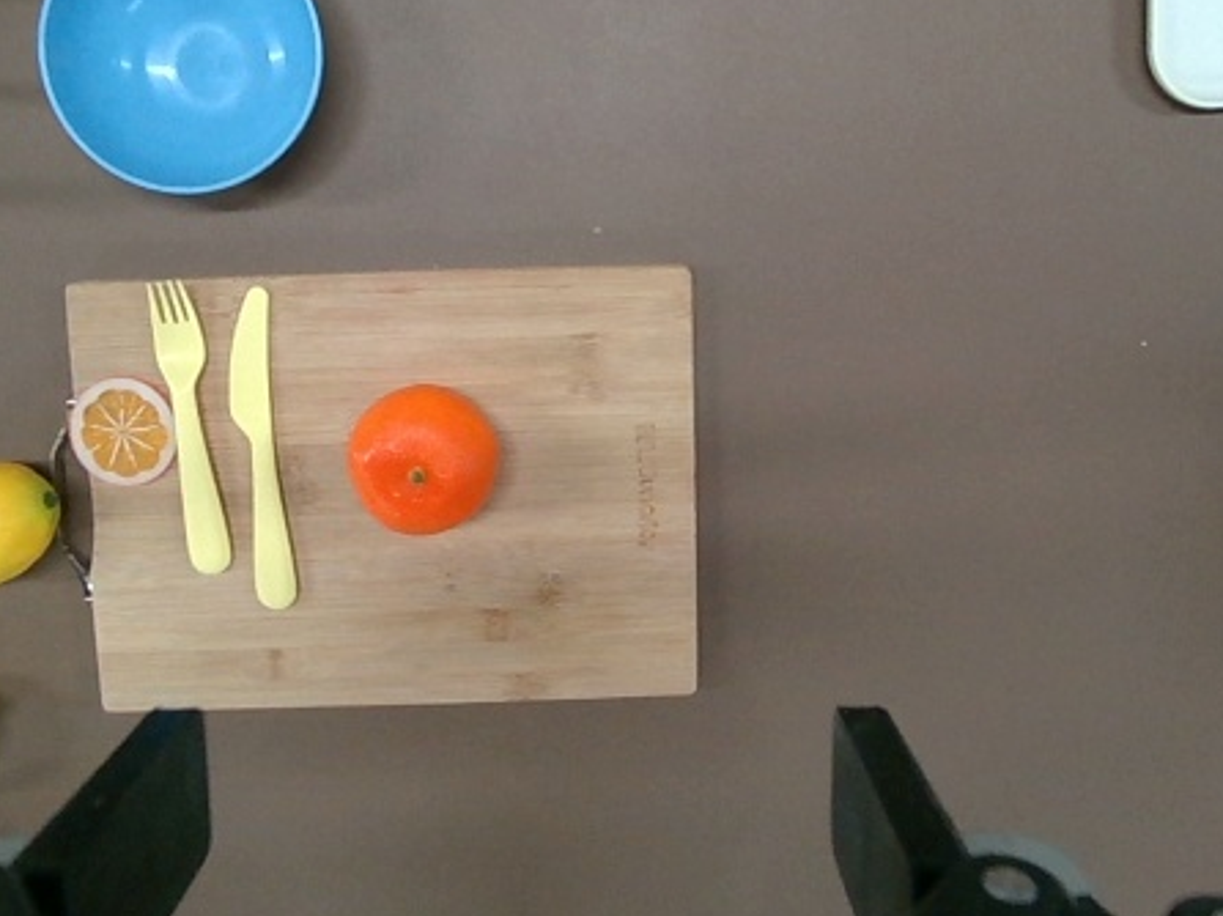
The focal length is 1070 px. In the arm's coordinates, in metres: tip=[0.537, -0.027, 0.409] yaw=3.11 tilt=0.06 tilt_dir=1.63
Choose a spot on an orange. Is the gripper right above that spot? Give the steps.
Orange: pixel (426, 453)
Spot straight below the gripper: (566, 334)
Offset right in the image ≈ -0.068 m
Offset up in the image ≈ -0.049 m
Image right, in the arm's axes = (cos(yaw), sin(yaw)) = (cos(3.11), sin(3.11)) = (-1.000, 0.032)
Image up, in the arm's axes = (-sin(yaw), cos(yaw)) = (-0.032, -1.000)
Move = offset right * image right + offset up * image up = -0.068 * (-1.000, 0.032) + (-0.049) * (-0.032, -1.000) = (0.070, 0.047) m
Target = tip + move = (0.537, -0.027) + (0.070, 0.047) = (0.607, 0.020) m
Distance to move = sqrt(0.070^2 + 0.047^2) = 0.084 m
Lined up (within 0.02 m)? 0.084 >= 0.02, so no
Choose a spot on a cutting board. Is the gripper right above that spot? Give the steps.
Cutting board: pixel (560, 593)
Spot straight below the gripper: (566, 334)
Offset right in the image ≈ -0.008 m
Offset up in the image ≈ -0.142 m
Image right, in the arm's axes = (cos(yaw), sin(yaw)) = (cos(3.11), sin(3.11)) = (-1.000, 0.032)
Image up, in the arm's axes = (-sin(yaw), cos(yaw)) = (-0.032, -1.000)
Move = offset right * image right + offset up * image up = -0.008 * (-1.000, 0.032) + (-0.142) * (-0.032, -1.000) = (0.013, 0.142) m
Target = tip + move = (0.537, -0.027) + (0.013, 0.142) = (0.550, 0.115) m
Distance to move = sqrt(0.013^2 + 0.142^2) = 0.143 m
Lined up (within 0.02 m)? 0.143 >= 0.02, so no
